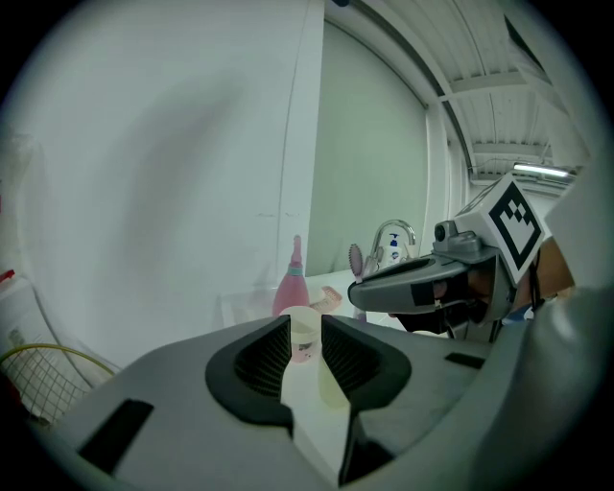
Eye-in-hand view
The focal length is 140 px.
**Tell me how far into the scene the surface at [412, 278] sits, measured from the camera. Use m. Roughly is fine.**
0.10 m

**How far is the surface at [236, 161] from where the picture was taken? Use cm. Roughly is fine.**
30 cm

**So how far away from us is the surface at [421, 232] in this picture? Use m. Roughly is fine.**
1.26 m

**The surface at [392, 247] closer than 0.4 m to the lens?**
Nope

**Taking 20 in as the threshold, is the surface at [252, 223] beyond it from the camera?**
Nope

